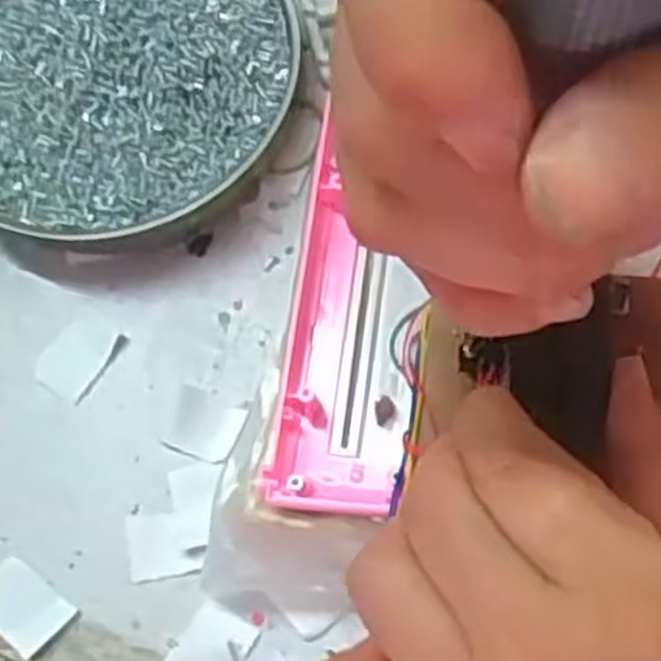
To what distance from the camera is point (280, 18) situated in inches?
13.96

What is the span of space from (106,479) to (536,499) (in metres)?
0.173

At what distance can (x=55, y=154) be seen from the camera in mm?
360

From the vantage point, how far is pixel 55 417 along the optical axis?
0.339 m

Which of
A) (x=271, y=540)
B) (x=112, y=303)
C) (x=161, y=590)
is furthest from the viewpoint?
(x=112, y=303)

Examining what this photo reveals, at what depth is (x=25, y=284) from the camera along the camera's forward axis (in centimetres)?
35.7

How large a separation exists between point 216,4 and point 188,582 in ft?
0.654

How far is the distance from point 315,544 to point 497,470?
0.091 meters

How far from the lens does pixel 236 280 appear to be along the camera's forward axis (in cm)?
34.8

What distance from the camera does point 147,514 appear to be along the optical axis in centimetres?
32.4

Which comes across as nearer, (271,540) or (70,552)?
(271,540)

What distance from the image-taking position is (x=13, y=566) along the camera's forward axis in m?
0.321

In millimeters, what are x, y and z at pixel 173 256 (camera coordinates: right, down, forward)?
(-54, -26, 354)

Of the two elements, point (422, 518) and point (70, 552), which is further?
point (70, 552)

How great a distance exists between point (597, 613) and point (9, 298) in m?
0.243

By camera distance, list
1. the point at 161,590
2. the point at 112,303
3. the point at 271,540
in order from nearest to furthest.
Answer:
the point at 271,540
the point at 161,590
the point at 112,303

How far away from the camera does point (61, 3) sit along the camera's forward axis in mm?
368

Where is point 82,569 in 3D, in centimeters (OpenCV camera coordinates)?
(-7.8, 7.6, 32.0)

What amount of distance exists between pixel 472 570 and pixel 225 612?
127 millimetres

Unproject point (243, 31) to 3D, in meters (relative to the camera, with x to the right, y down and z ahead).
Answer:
(-0.030, -0.105, 0.354)

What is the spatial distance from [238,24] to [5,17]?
0.085 metres

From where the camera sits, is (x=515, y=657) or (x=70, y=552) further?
(x=70, y=552)

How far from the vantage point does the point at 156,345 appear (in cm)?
34.4
